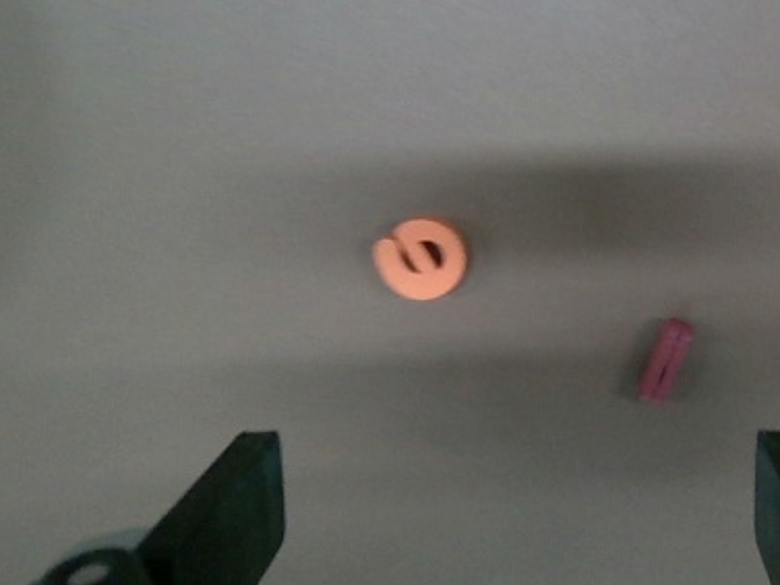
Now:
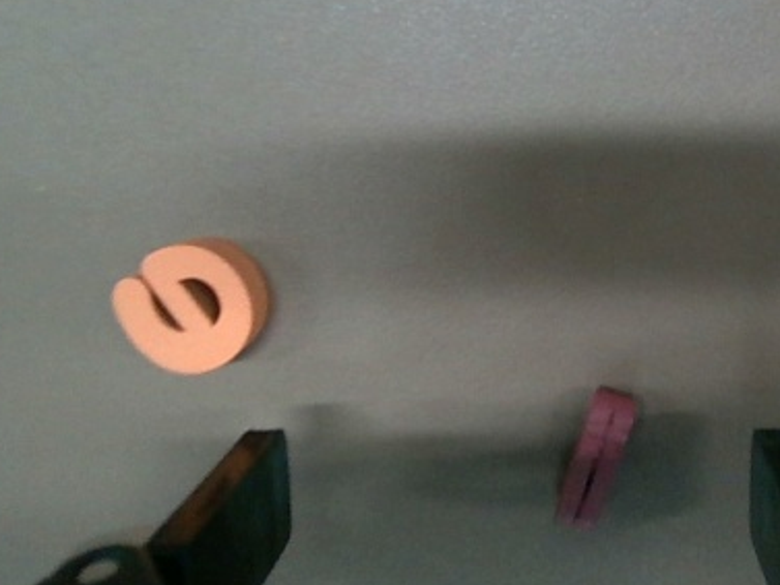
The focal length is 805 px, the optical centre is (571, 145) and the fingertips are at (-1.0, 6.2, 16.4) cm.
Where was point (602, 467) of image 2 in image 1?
[672, 366]
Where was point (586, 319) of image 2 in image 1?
[664, 275]
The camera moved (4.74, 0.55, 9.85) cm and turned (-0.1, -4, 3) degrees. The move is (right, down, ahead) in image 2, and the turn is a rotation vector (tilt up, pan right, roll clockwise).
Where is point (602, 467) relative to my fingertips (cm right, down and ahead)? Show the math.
In image 1: (672, 366)
Lens distortion: small
Without the rotation = (672, 366) rotated by (0.1, 4, -3) degrees = (741, 360)
Shift in x = 741 − 602 = 139 px
Pixels from centre = 741 − 571 = 170 px
Depth = (focal length × move right − pixels from centre × move ahead) ÷ shift = (805 × 4.74 − 170 × 9.85) ÷ 139 = (3815.7 − 1674.5) ÷ 139 = 2141.2 ÷ 139 = 15.4 cm
Right of the camera = (x − centre x) × depth ÷ focal length = (602 − 571) × 15.4 ÷ 805 = 0.6 cm
Down from the camera = (y − centre y) × depth ÷ focal length = (467 − 145) × 15.4 ÷ 805 = 6.2 cm
Offset = (right, down, depth) − fingertips = (0.6, 6.2, 15.4) − (-1.0, 6.2, 16.4) = (1.6, 0.0, -1.0) cm
If I closed now, would that point be between the fingertips? yes
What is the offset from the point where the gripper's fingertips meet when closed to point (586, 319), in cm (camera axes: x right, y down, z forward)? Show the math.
In image 1: (664, 275)
Lens distortion: small
Without the rotation = (664, 275) rotated by (0.1, 4, -3) degrees = (728, 268)
Shift in x = 728 − 586 = 142 px
Pixels from centre = 728 − 571 = 157 px
Depth = (focal length × move right − pixels from centre × move ahead) ÷ shift = (805 × 4.74 − 157 × 9.85) ÷ 142 = (3815.7 − 1546.45) ÷ 142 = 2269.25 ÷ 142 = 16.0 cm
Right of the camera = (x − centre x) × depth ÷ focal length = (586 − 571) × 16.0 ÷ 805 = 0.3 cm
Down from the camera = (y − centre y) × depth ÷ focal length = (319 − 145) × 16.0 ÷ 805 = 3.5 cm
Offset = (right, down, depth) − fingertips = (0.3, 3.5, 16.0) − (-1.0, 6.2, 16.4) = (1.3, -2.7, -0.4) cm
If I closed now, would that point be between the fingertips? no
